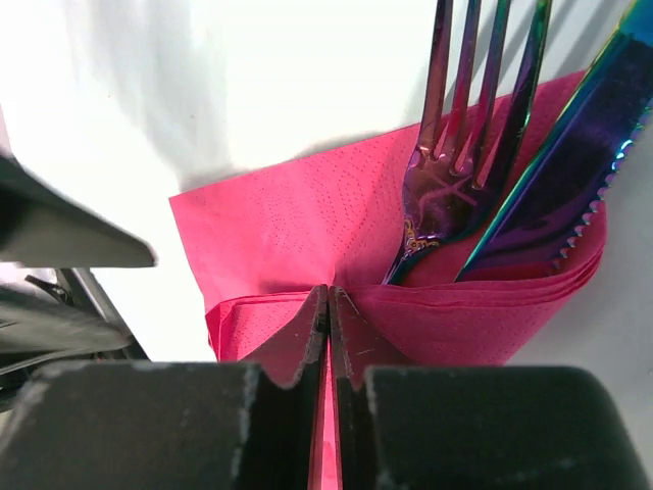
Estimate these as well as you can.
I want to know how far the fork @ (449, 194) is from the camera. Answer in a sentence.
The scene depth at the fork @ (449, 194) is 10.6 cm.

Find the depth of point (338, 226). Answer in a sentence.
The distance from the camera to point (338, 226) is 14.2 cm.

point (458, 455) further from lens than point (354, 67)
No.

